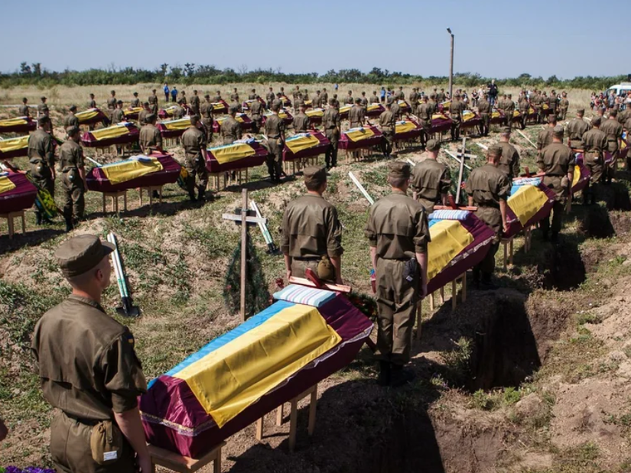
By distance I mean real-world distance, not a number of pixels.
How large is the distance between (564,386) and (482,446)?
5.35ft

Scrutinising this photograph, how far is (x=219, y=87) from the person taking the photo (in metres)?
54.9

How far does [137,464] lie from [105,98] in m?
42.8

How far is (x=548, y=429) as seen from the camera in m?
6.84

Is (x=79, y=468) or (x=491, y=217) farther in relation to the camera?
(x=491, y=217)

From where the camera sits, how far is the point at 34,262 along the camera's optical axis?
10.2 m

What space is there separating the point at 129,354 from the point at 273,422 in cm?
323

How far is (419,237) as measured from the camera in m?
6.52

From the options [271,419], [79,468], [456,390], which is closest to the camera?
[79,468]

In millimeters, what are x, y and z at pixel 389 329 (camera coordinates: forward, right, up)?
(6863, 792, -996)

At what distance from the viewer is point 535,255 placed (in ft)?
39.0

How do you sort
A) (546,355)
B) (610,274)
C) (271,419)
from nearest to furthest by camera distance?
(271,419)
(546,355)
(610,274)

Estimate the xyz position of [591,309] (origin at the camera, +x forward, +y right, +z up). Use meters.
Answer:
(9.94, 4.25, -1.13)

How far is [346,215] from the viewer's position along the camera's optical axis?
14.6 meters

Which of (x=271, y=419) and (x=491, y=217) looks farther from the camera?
(x=491, y=217)

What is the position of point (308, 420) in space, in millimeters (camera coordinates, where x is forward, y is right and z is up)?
(6196, -67, -1775)

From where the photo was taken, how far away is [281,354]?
17.1 feet

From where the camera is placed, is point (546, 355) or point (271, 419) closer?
point (271, 419)

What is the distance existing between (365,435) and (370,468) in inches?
11.6

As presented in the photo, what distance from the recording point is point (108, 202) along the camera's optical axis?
15.5 m

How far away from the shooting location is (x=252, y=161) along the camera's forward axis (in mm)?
16009

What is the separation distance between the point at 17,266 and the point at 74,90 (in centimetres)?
4081

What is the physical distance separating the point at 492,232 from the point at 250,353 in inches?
216
